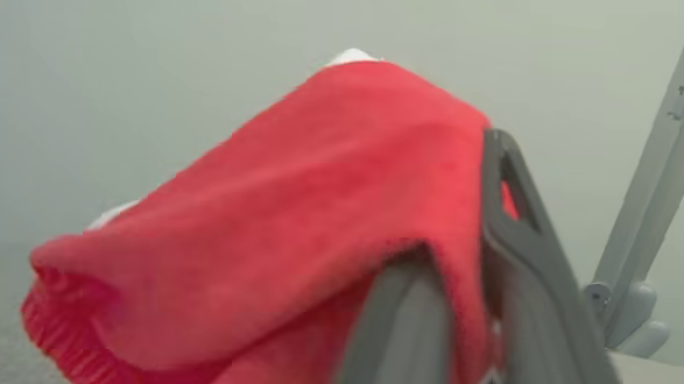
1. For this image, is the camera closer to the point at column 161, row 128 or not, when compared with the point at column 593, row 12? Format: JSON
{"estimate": false}
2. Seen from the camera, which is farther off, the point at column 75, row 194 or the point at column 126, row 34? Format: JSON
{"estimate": "point at column 75, row 194"}
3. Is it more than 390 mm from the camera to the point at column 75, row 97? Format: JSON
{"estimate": true}
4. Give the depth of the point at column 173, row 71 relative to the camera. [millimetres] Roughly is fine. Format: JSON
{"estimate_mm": 582}
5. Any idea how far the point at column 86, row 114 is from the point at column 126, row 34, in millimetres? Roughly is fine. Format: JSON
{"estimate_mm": 98}
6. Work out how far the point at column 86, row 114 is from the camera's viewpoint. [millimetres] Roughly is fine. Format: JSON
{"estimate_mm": 616}
